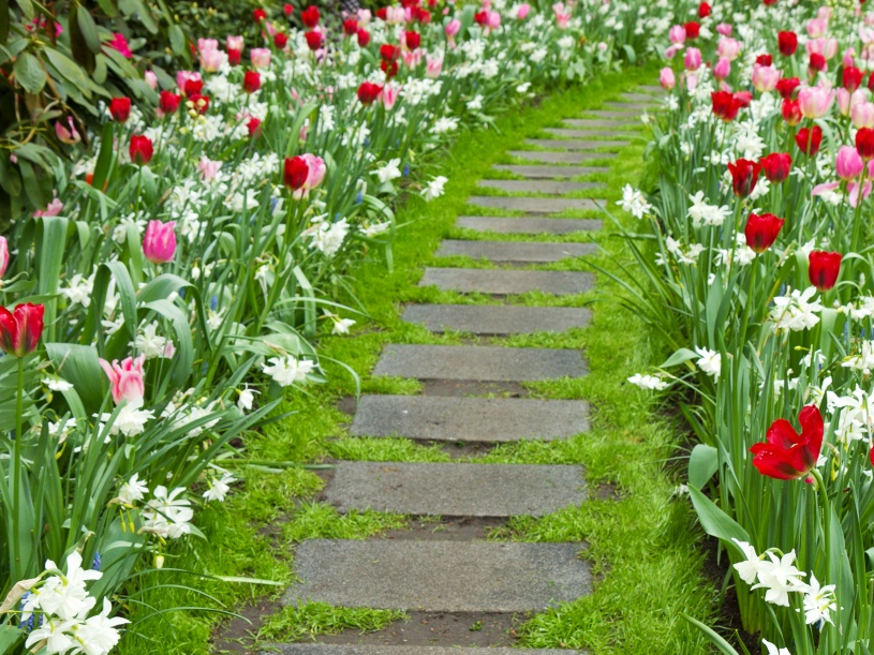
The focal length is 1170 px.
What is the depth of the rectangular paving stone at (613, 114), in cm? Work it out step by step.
Endpoints: (585, 112), (641, 113)
Real size ≈ 39.1 cm
Size in pixels = √((641 - 585)² + (113 - 112)²) = 56 px
Distance = focal length · real size / size in pixels = 1170 · 39.1 / 56 = 816.9 cm
